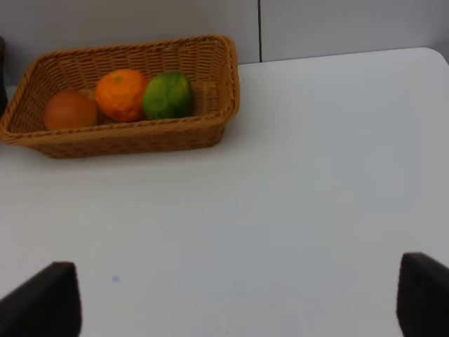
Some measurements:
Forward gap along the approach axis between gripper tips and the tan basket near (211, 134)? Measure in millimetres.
394 millimetres.
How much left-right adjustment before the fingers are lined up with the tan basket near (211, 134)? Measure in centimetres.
Left by 1.8 centimetres.
